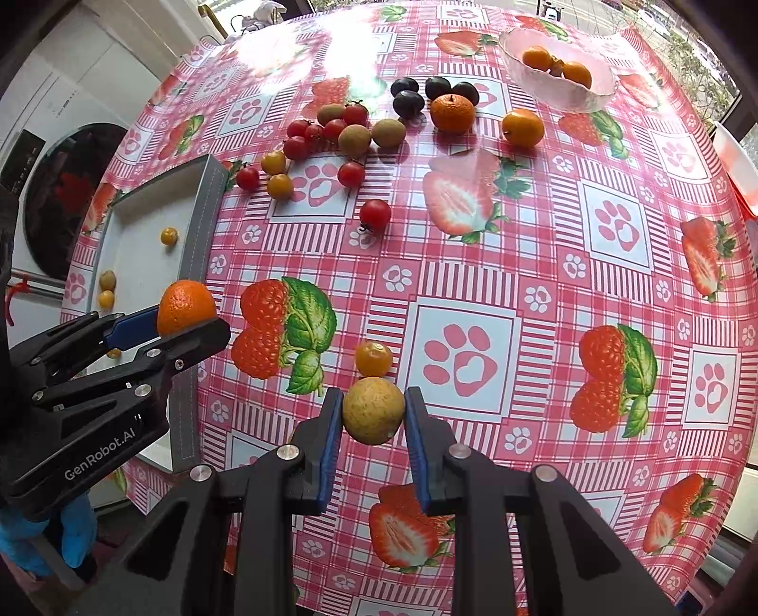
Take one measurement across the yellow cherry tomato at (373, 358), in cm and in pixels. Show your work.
Physical size: about 2.3 cm
Opposite edges: (355, 358), (392, 358)
Size in the image = 392 - 355 = 37 px
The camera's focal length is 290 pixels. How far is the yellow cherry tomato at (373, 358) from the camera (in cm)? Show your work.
Distance = focal length * physical size / size in the image = 290 * 2.3 / 37 = 18.0 cm
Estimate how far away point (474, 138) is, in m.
0.197
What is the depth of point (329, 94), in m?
0.238
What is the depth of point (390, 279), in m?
0.198
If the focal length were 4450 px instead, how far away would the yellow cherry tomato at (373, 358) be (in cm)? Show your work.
Distance = focal length * physical size / size in the image = 4450 * 2.3 / 37 = 276.6 cm
